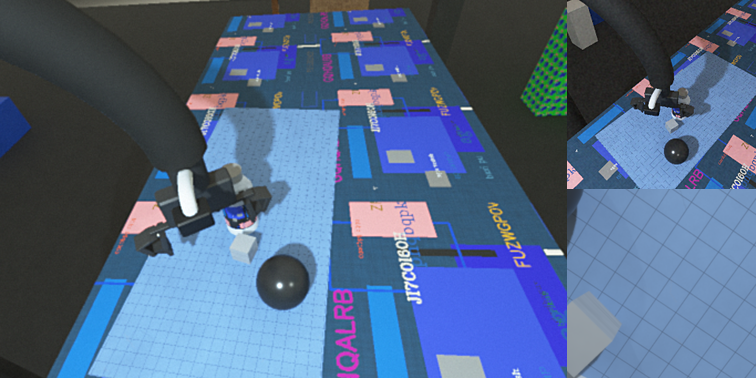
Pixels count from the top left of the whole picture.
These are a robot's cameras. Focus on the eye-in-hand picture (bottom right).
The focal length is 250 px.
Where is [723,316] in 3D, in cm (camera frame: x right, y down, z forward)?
(3.7, 1.9, 15.0)

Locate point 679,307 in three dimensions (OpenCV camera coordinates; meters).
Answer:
(0.011, 0.014, 0.150)

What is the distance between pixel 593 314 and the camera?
12.9cm

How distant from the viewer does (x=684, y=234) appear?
0.143 m

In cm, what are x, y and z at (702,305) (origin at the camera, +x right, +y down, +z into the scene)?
(2.4, 1.3, 14.9)

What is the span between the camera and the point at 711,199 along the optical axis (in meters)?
0.140

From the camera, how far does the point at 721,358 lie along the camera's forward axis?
0.154 meters

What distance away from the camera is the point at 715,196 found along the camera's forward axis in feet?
0.459

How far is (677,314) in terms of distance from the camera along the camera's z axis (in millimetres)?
150

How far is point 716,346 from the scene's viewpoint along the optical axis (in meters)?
0.153

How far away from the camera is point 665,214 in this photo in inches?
5.58

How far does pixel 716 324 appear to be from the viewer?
151 millimetres
